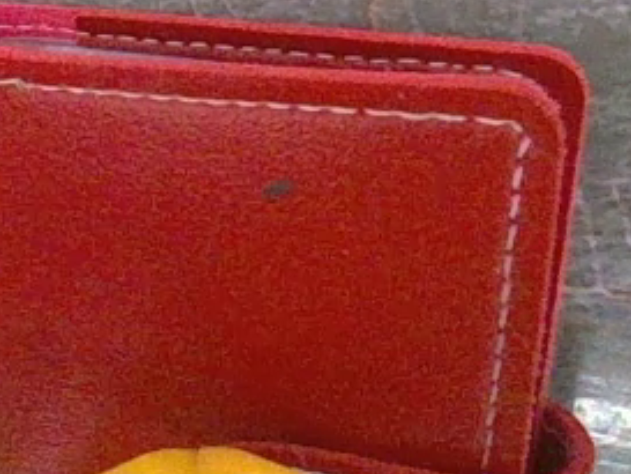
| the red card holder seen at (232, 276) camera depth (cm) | 9 |
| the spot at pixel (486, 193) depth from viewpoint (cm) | 9 |
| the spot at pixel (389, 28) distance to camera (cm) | 10 |
